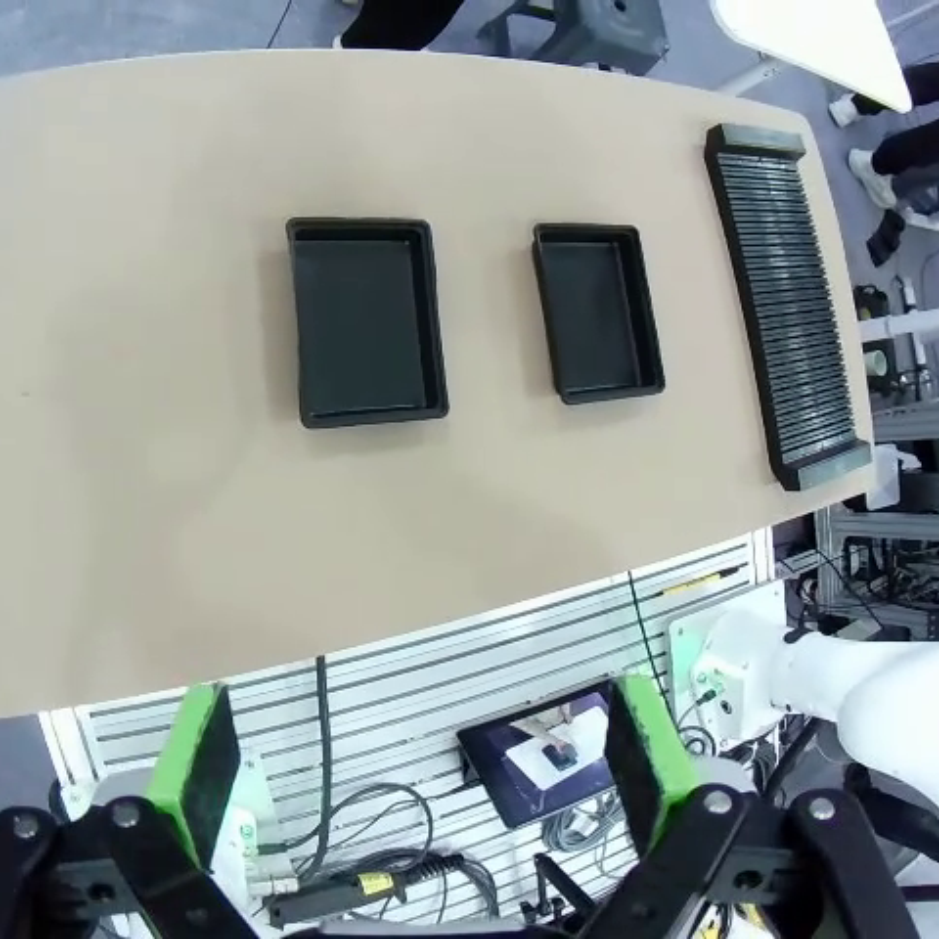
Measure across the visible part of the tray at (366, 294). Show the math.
Physical span ≈ 12.9 cm
Edge pixels: (298, 324), (436, 315)
Span in the image = √((436 − 298)² + (324 − 315)²) = 138 px
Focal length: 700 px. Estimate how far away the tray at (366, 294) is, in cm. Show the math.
Depth = focal length × physical span ÷ span in the image = 700 × 12.9 ÷ 138 = 65.4 cm
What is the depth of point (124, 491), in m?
0.57
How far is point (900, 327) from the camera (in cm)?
156.9
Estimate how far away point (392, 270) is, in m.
0.66
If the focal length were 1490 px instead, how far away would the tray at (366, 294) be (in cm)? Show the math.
Depth = focal length × physical span ÷ span in the image = 1490 × 12.9 ÷ 138 = 139.3 cm
